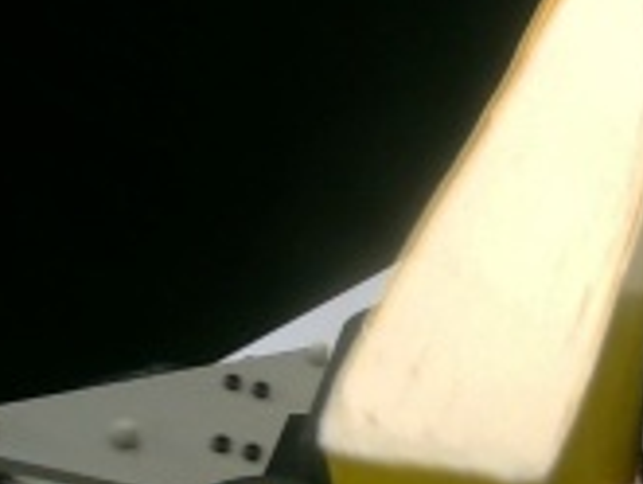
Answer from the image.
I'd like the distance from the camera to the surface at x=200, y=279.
Approx. 47.9 inches

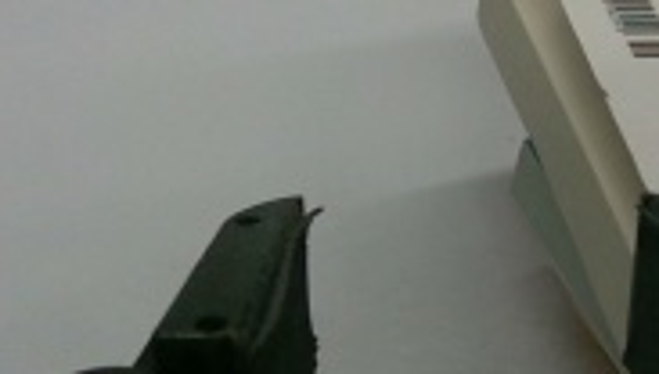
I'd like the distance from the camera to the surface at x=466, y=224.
Approx. 7.6 inches

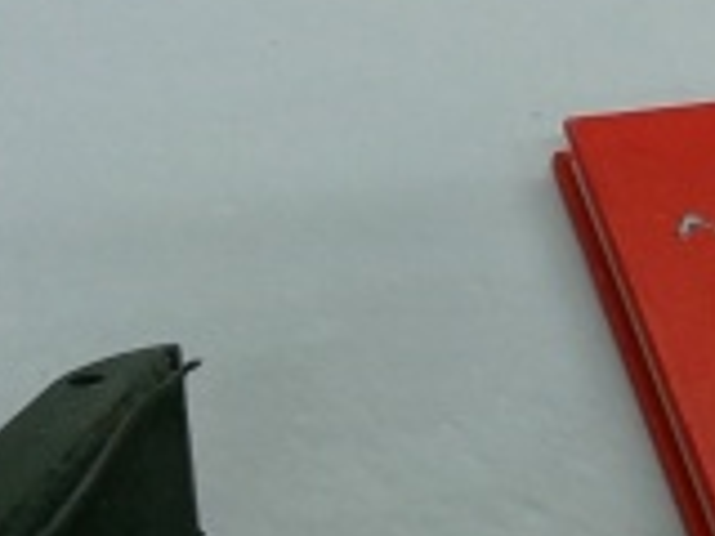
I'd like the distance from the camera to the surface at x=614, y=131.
Approx. 5.8 inches

